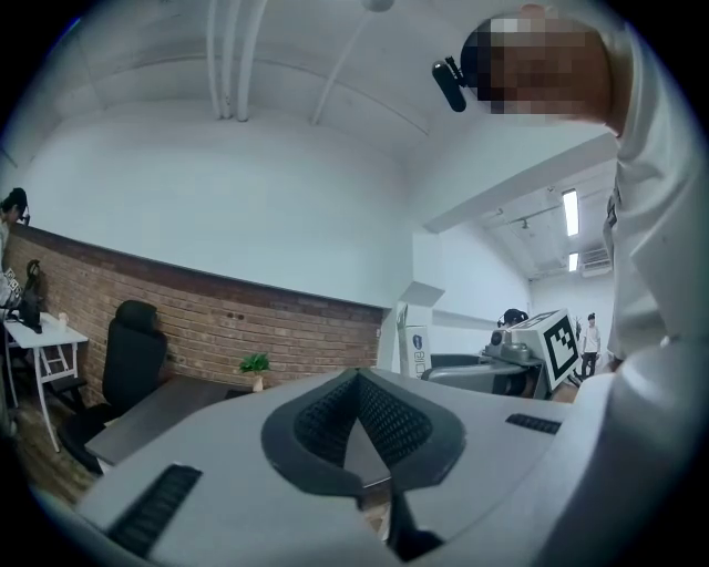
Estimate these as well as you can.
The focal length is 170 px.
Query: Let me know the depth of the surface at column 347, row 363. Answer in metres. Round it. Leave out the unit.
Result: 1.2
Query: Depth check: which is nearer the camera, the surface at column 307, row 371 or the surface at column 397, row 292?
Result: surface at column 307, row 371
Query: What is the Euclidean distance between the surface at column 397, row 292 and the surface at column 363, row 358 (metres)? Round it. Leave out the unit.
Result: 0.6
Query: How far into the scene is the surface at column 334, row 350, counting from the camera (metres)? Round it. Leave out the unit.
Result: 1.2
